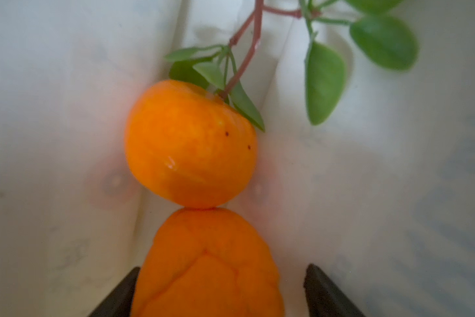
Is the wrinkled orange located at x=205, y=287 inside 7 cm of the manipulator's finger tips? yep
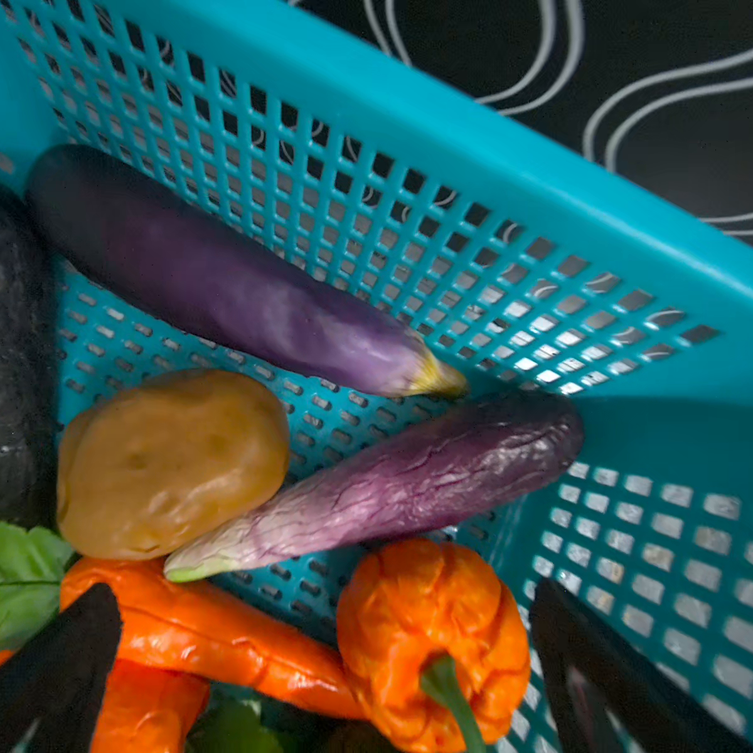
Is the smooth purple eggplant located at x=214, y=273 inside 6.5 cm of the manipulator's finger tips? nope
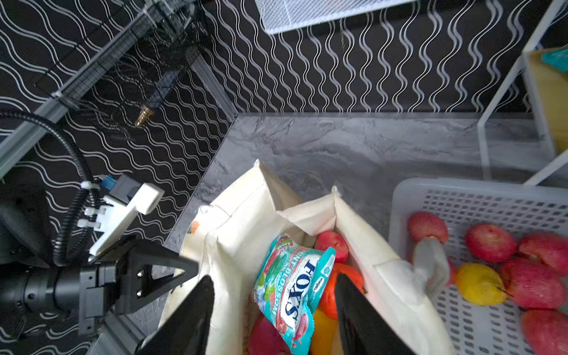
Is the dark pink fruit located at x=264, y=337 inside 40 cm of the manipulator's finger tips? yep
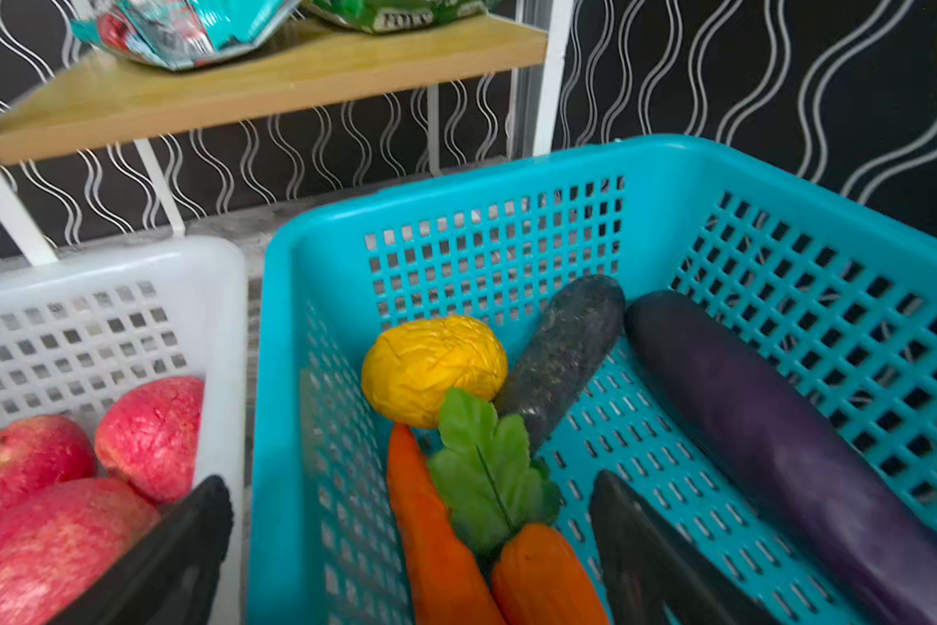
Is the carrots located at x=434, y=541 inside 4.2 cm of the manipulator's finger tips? nope
